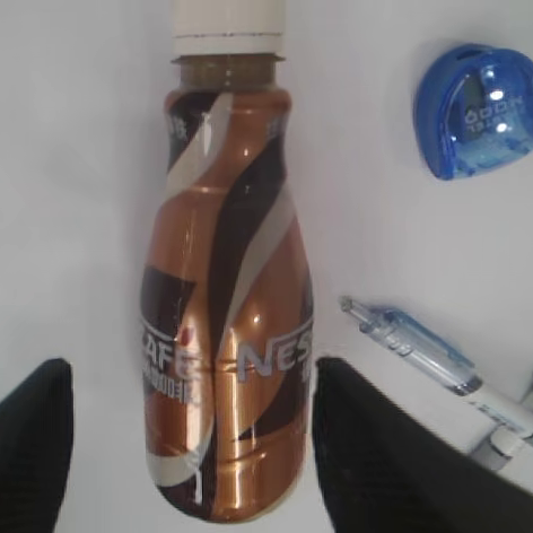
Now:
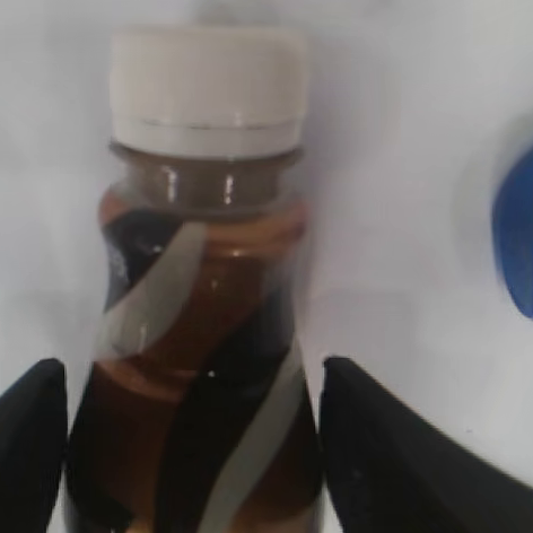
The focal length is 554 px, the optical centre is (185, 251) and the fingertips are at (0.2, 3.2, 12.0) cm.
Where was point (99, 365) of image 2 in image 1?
[167, 202]
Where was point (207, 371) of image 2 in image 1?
[237, 188]
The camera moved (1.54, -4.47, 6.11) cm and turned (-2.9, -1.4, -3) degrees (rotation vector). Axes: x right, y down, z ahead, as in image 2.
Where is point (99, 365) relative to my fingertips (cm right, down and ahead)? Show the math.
Match in image 1: (167, 202)
Lens distortion: small
Corrected for the turn = (167, 202) rotated by (2.9, 1.4, 3) degrees = (184, 173)
Parallax in y = 173 - 365 = -192 px
Pixels from centre = 173 - 251 = -78 px
Depth = (focal length × move down - pixels from centre × move ahead) / parallax = (554 × (-4.47) - (-78) × 6.11) / (-192) = (-2476.38 - (-476.58)) / (-192) = -1999.8 / (-192) = 10.4 cm
Right of the camera = (x - centre x) × depth / focal length = (99 - 185) × 10.4 / 554 = -1.6 cm
Down from the camera = (y - centre y) × depth / focal length = (365 - 251) × 10.4 / 554 = 2.1 cm
Offset = (right, down, depth) - fingertips = (-1.6, 2.1, 10.4) - (0.2, 3.2, 12.0) = (-1.8, -1.1, -1.6) cm
Is that point where the fingertips would close? maybe
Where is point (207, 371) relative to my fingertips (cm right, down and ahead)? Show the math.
Match in image 1: (237, 188)
Lens distortion: small
Corrected for the turn = (237, 188) rotated by (2.9, 1.4, 3) degrees = (255, 162)
Parallax in y = 162 - 371 = -209 px
Pixels from centre = 162 - 251 = -89 px
Depth = (focal length × move down - pixels from centre × move ahead) / parallax = (554 × (-4.47) - (-89) × 6.11) / (-209) = (-2476.38 - (-543.79)) / (-209) = -1932.59 / (-209) = 9.2 cm
Right of the camera = (x - centre x) × depth / focal length = (207 - 185) × 9.2 / 554 = 0.4 cm
Down from the camera = (y - centre y) × depth / focal length = (371 - 251) × 9.2 / 554 = 2.0 cm
Offset = (right, down, depth) - fingertips = (0.4, 2.0, 9.2) - (0.2, 3.2, 12.0) = (0.2, -1.2, -2.8) cm
Is that point where the fingertips would close? no
